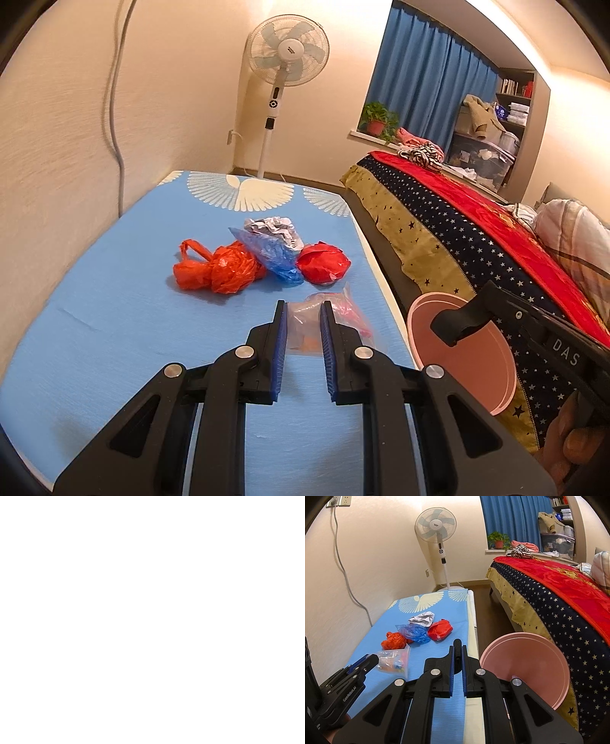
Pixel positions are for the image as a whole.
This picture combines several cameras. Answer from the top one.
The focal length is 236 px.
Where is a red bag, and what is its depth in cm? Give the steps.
Location: (324, 263)
Edge pixels: (300, 251), (343, 276)
Span in pixels = √((343 - 300)² + (276 - 251)²) = 50 px
True span ≈ 7.4 cm
Distance = focal length · true span / span in pixels = 236 · 7.4 / 50 = 34.9 cm
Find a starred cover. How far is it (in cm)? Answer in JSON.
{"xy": [458, 236], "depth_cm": 47.5}
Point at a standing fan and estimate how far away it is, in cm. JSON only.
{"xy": [286, 57], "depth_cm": 88.8}
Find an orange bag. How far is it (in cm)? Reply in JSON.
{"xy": [217, 269], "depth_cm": 23.6}
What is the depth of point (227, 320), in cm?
23.9
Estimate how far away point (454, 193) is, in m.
0.60
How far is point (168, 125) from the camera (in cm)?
43.6
